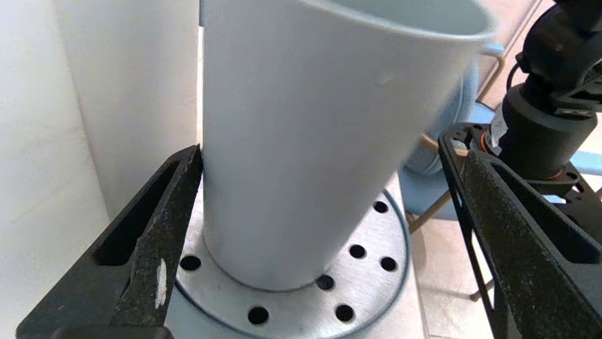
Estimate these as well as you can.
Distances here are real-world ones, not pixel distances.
1. Q: distance between pixel column 272, row 145 and pixel column 163, row 70?
Straight line: 6.2 cm.
2. If I'm looking through this camera, how far away is pixel column 163, row 70?
About 12.7 cm from the camera.
3. Tell me the distance from the viewpoint to the cup at column 327, row 125.
About 8.3 cm.
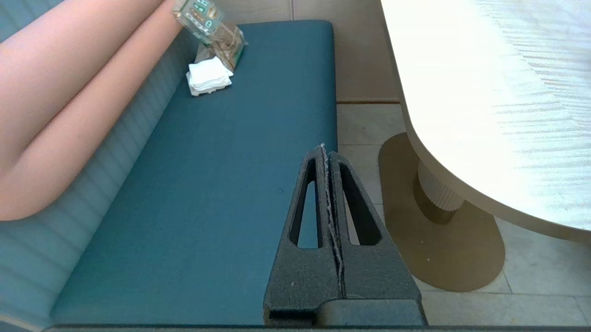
4. Q: distance between the teal bench seat at column 221, row 193 and pixel column 64, row 139?
Straight line: 31.7 cm.
5. If I'm looking through this camera, how far away is pixel column 407, row 44?
About 49.0 cm from the camera.
6. Tell me the distance from the viewpoint to pixel column 74, row 152.
About 55.5 cm.
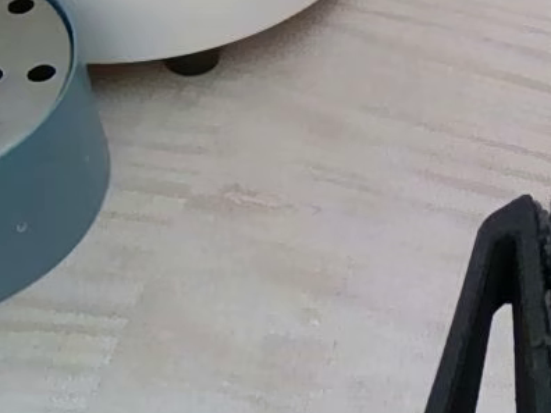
7. Q: distance between pixel column 31, row 288 and pixel column 106, row 338?
Straight line: 3.1 cm.
8. If I'm looking through this camera, how far away is pixel column 331, row 383?
About 25.7 cm from the camera.
9. Tell me the distance from the viewpoint to pixel column 31, row 288.
About 28.9 cm.
